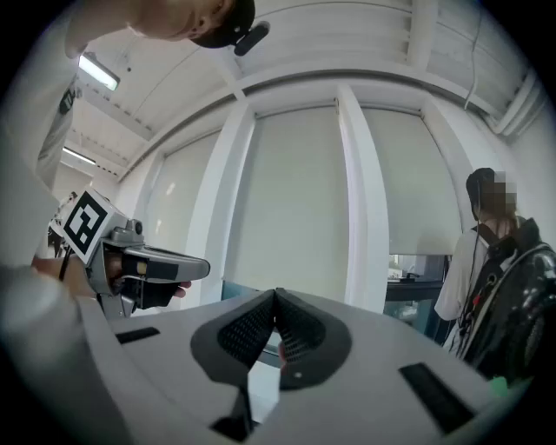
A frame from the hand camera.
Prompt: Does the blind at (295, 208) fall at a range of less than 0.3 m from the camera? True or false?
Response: false

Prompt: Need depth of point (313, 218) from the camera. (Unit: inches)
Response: 27.4 in

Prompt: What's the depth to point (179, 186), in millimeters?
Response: 1200 mm

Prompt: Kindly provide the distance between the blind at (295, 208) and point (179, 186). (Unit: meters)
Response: 1.306 m

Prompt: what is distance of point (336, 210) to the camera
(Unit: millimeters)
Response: 668 mm

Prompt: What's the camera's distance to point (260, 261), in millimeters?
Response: 726 mm

